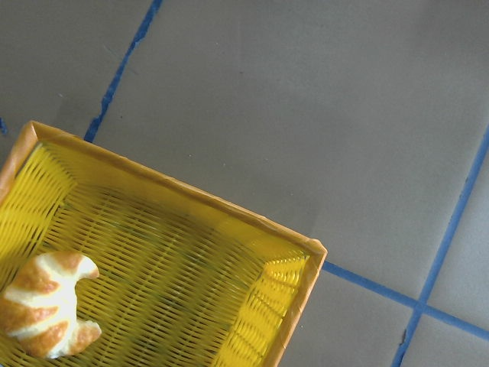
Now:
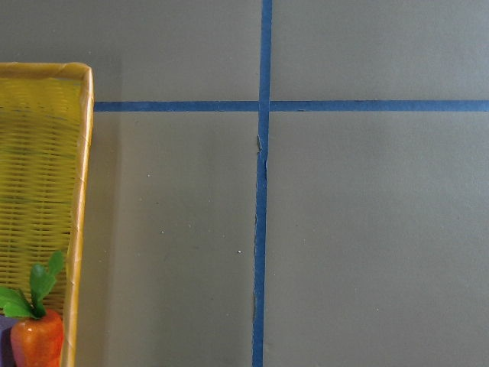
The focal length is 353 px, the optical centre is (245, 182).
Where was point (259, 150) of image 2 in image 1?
[402, 342]
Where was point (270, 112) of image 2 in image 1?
[423, 314]
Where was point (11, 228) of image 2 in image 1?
[158, 330]
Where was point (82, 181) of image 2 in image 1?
[283, 349]
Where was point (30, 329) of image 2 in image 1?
out of view
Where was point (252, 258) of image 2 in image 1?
out of view
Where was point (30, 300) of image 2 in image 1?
out of view
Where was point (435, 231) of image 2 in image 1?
out of view
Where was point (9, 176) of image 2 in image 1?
[177, 280]
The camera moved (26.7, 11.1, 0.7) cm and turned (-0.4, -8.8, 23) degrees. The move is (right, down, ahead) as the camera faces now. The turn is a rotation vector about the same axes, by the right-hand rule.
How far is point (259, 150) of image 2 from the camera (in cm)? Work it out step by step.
Match in image 1: (402, 342)
Lens distortion: small
With the camera's turn undone = (402, 342) rotated by (0.4, 8.8, -23) degrees = (527, 262)
Disparity in x = 527 - 259 = 268 px
Pixels from centre = 527 - 245 = 282 px
Depth = (focal length * move right - pixels from centre * move ahead) / disparity = (353 * 26.7 - 282 * 0.7) / 268 = (9425.1 - 197.4) / 268 = 9227.7 / 268 = 34.4 cm
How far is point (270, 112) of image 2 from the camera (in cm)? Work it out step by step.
Match in image 1: (423, 314)
Lens distortion: small
With the camera's turn undone = (423, 314) rotated by (0.4, 8.8, -23) degrees = (539, 225)
Disparity in x = 539 - 270 = 269 px
Pixels from centre = 539 - 245 = 294 px
Depth = (focal length * move right - pixels from centre * move ahead) / disparity = (353 * 26.7 - 294 * 0.7) / 269 = (9425.1 - 205.8) / 269 = 9219.3 / 269 = 34.3 cm
